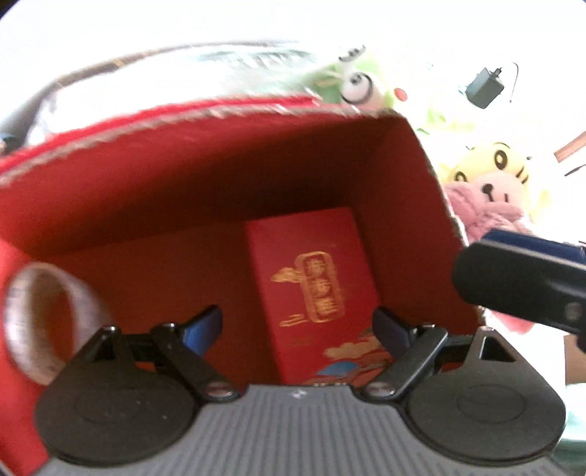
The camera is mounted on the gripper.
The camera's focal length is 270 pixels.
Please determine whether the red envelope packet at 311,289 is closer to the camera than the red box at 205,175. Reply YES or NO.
NO
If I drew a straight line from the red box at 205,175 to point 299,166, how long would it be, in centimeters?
roughly 5.4 cm
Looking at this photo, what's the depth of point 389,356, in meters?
roughly 0.177 m
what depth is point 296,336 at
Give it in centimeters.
roughly 16.6 cm
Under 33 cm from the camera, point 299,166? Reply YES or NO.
YES
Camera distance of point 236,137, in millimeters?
roughly 117 mm
